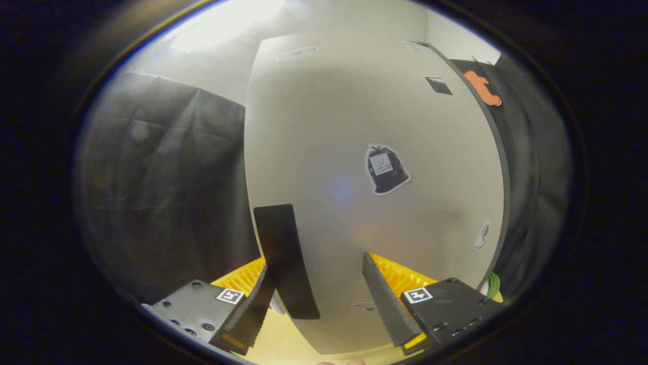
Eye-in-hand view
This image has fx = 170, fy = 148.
* **the point at x=229, y=191 z distance from camera:** 72.5cm.
* **the point at x=202, y=204 camera range:** 58.1cm.
* **extra camera distance the point at x=186, y=181 compared to the point at x=342, y=126:** 35.4cm.
* **the point at x=356, y=209 distance from viewpoint:** 15.0cm.
* **camera depth of the point at x=216, y=269:** 56.1cm.
* **sensor-to-point at x=232, y=263 distance:** 64.0cm.
